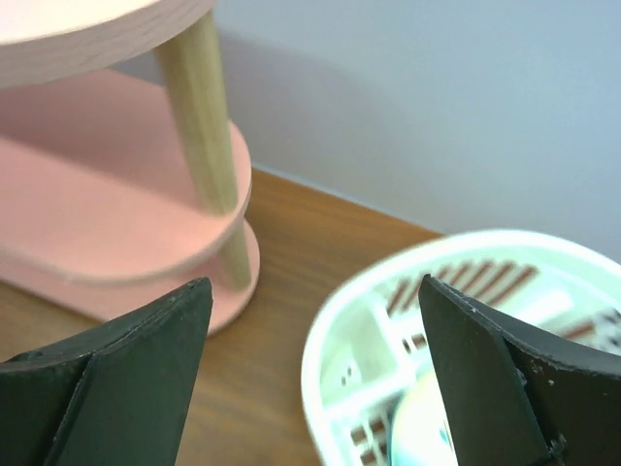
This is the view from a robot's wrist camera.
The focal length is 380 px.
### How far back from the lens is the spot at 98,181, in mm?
284mm

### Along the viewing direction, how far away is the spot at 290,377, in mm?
415mm

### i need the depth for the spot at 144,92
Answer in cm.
33.0cm

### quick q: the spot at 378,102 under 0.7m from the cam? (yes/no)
Yes

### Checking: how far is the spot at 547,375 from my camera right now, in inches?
2.7in

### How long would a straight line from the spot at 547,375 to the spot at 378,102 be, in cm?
36.3cm

